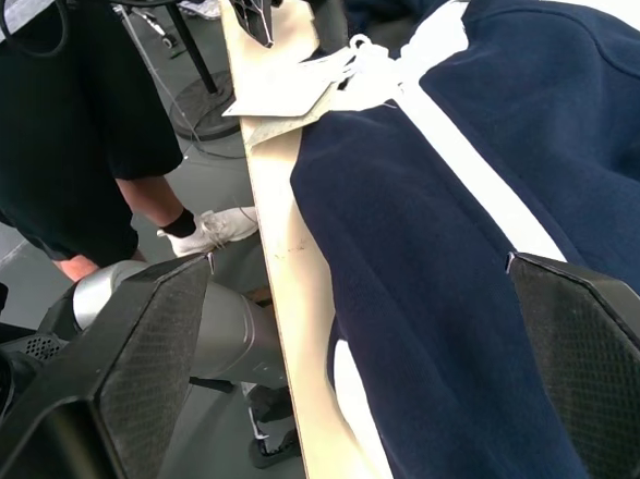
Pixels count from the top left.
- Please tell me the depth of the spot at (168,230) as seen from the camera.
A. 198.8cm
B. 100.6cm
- B
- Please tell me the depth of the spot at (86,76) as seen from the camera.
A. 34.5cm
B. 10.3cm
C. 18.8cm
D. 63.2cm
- D
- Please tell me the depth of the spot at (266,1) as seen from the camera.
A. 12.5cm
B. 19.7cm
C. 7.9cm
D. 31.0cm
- D
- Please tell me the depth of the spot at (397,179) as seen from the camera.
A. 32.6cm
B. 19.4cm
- B
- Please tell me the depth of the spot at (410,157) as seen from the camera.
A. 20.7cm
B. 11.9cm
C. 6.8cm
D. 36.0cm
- A
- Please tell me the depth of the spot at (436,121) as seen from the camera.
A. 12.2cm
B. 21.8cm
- B
